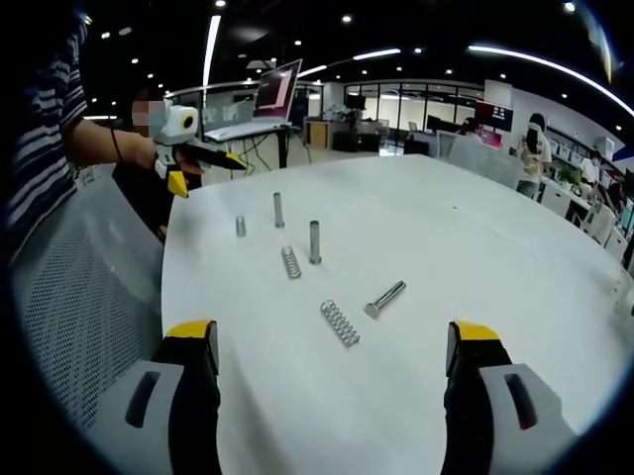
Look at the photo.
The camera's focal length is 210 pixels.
Query: What's the z-distance of the spot at pixel x=274, y=222 from the camera?
Result: About 37.0 centimeters from the camera.
Query: How far does the spot at pixel x=320, y=313 lie from the point of view of this shot?
Result: It's roughly 20.6 centimeters from the lens.
Query: Which is at a greater distance from the camera, the spot at pixel x=220, y=307 or the spot at pixel x=420, y=84?
Result: The spot at pixel x=420, y=84 is further away.
Query: How far away from the viewer does the spot at pixel x=202, y=250 sit?
Result: Around 29.1 centimeters.
Query: Please verify whether the lens is less than 40 centimeters from the spot at pixel x=282, y=154. (Y/N)
Result: N.
